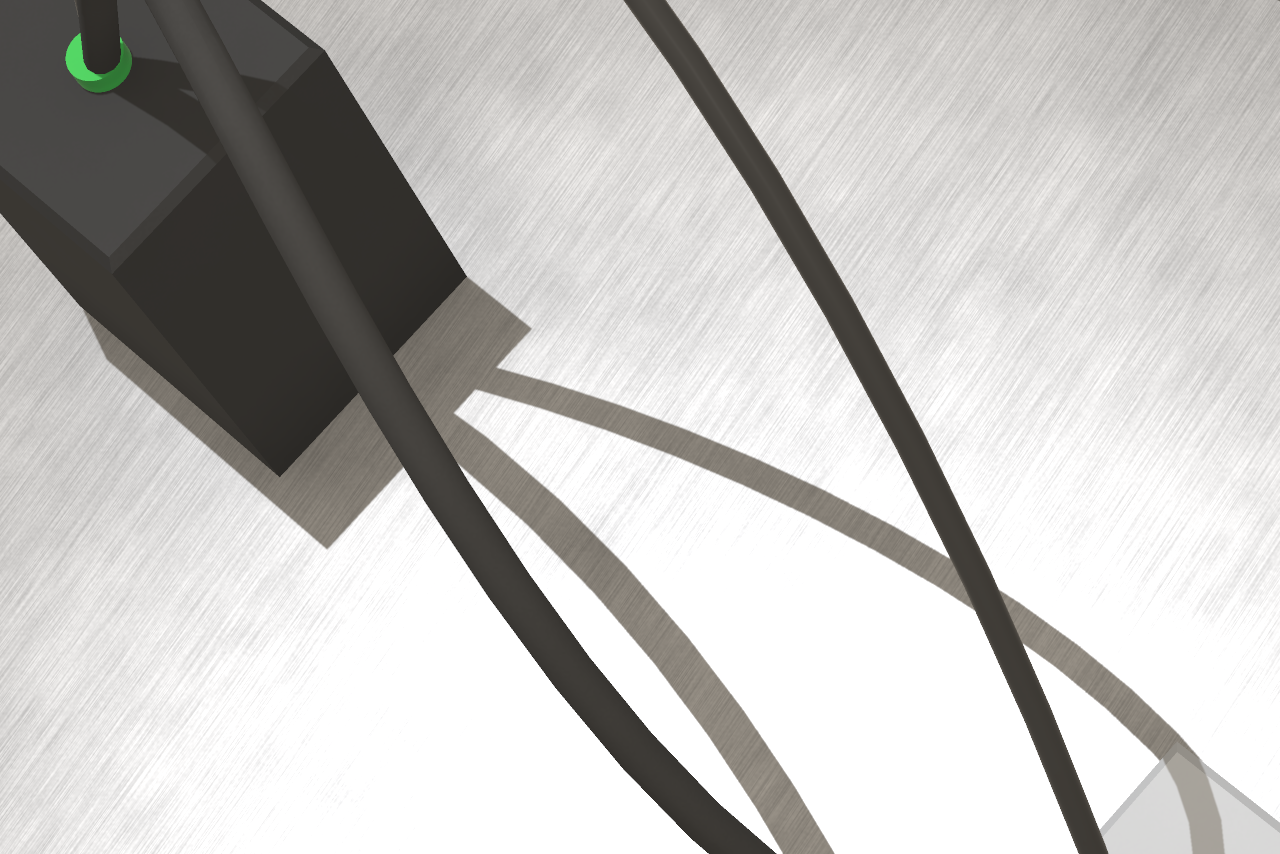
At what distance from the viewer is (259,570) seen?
87.3 centimetres

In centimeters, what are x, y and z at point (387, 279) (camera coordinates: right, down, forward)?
(-5.6, -3.2, 86.2)

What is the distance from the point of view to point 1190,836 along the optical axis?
76.5 cm

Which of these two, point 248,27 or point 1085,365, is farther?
point 1085,365

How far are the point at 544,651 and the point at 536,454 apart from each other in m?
0.245

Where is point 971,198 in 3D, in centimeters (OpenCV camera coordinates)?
(7.4, -5.1, 86.9)

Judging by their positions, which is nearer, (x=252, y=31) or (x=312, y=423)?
(x=252, y=31)

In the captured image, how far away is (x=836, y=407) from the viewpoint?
0.857m

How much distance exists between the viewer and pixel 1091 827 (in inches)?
28.26

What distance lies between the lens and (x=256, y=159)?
599 millimetres

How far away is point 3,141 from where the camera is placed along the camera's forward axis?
79.4cm

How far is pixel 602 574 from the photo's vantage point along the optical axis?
2.804ft

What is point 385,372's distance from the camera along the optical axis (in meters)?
0.603

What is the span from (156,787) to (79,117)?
15.7cm

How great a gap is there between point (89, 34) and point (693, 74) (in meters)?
0.198

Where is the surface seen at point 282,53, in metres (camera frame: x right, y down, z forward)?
(-0.072, -0.075, 0.787)

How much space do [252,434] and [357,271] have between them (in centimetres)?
4.3

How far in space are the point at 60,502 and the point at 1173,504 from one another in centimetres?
25.3

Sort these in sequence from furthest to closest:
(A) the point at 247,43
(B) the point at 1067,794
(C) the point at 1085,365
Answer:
(C) the point at 1085,365, (A) the point at 247,43, (B) the point at 1067,794

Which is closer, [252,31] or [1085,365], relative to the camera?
[252,31]

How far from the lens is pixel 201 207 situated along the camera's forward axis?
78.9cm

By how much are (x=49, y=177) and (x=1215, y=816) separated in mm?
265

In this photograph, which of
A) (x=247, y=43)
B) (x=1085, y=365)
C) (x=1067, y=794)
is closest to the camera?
(x=1067, y=794)
